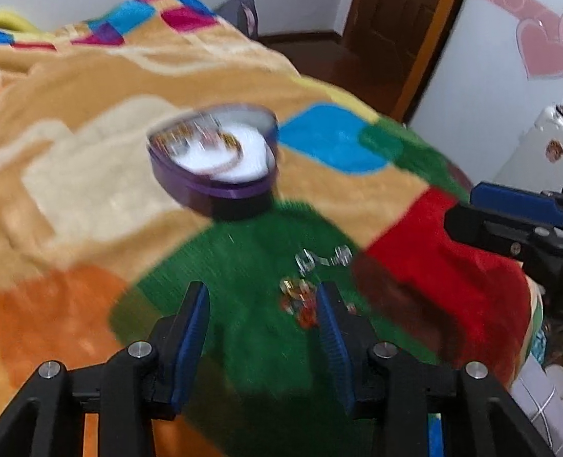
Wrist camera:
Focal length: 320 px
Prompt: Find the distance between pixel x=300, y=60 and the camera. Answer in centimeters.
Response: Close to 165.7cm.

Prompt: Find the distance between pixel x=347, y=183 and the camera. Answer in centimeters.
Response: Close to 23.5cm.

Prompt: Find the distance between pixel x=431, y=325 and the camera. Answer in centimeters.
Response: Close to 17.5cm.

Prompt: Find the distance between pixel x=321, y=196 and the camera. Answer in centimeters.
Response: Close to 22.3cm.

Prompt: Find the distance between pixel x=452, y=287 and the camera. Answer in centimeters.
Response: Close to 19.4cm.

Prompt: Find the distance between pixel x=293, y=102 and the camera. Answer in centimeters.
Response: Close to 30.0cm.

